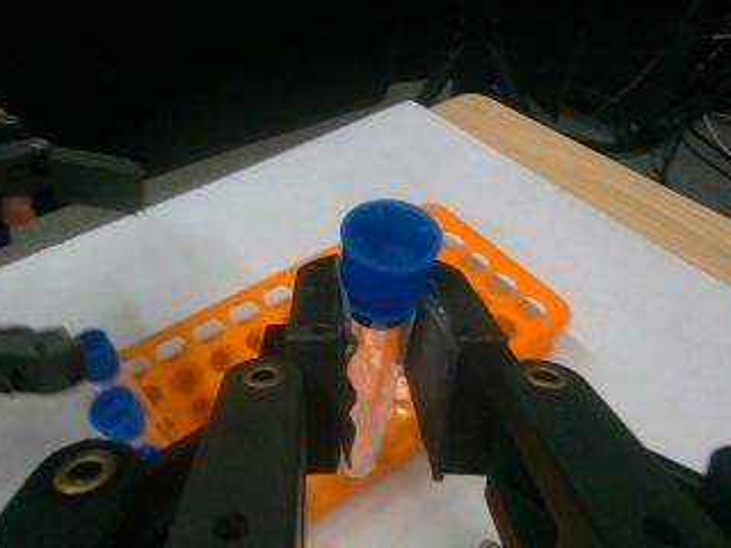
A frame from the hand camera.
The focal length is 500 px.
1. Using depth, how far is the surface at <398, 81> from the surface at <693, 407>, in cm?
136.7
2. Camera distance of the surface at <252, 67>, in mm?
1159
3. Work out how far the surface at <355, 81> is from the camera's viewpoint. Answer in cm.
138.3
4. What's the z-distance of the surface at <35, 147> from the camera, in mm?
201
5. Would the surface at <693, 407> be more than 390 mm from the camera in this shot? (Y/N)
N
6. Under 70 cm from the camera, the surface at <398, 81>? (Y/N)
N
